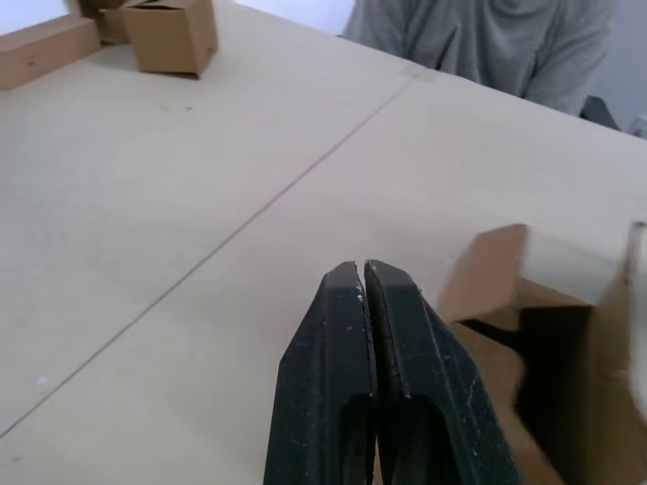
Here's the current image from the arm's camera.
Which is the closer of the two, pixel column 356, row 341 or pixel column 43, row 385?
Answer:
Pixel column 356, row 341.
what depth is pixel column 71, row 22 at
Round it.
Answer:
0.45 meters.
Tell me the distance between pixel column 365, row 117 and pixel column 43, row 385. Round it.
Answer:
0.40 meters.
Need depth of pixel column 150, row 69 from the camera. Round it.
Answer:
0.47 meters.
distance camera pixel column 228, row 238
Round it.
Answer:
0.30 meters.
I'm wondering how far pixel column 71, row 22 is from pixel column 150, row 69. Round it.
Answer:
0.10 meters.
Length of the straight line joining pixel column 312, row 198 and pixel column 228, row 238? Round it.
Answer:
0.09 meters.
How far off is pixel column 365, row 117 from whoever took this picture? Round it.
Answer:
0.47 meters.
